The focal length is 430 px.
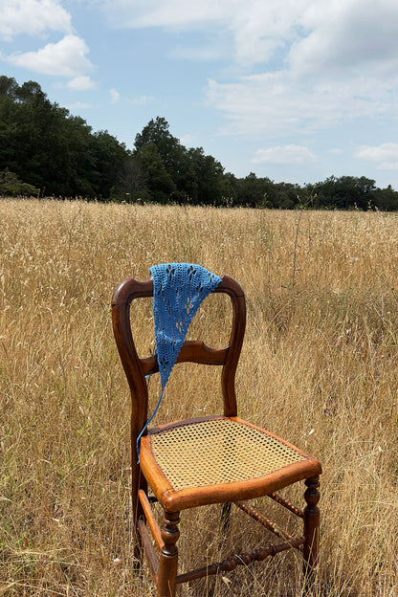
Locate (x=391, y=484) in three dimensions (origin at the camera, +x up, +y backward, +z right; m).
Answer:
(-0.80, -1.84, 0.83)

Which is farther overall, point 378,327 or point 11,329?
point 378,327

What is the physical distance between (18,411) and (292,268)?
9.98ft

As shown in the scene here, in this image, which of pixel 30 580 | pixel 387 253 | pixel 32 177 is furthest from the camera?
pixel 32 177

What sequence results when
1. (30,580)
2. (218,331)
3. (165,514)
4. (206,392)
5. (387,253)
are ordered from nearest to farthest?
1. (165,514)
2. (30,580)
3. (206,392)
4. (218,331)
5. (387,253)

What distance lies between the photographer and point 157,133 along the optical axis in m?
57.2

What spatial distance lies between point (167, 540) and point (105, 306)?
187 centimetres

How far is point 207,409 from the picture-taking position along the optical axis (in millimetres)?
2186

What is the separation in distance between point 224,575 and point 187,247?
10.1 ft

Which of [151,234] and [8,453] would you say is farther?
[151,234]

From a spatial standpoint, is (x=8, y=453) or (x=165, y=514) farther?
(x=8, y=453)

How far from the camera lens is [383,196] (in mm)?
33719

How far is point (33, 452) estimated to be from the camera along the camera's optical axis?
1.72 m

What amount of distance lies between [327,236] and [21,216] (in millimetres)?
3894

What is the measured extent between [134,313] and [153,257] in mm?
984

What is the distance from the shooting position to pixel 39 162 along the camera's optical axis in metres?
32.7

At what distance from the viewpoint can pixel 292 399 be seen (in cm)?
224

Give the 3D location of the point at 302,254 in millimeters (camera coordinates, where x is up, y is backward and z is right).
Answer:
(458, -4523, 1092)

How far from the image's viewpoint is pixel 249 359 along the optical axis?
258 cm

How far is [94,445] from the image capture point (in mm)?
1842

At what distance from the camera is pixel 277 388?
2318mm

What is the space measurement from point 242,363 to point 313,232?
3.55 meters

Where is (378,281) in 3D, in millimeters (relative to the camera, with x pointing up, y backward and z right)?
(139, -3557, 1484)
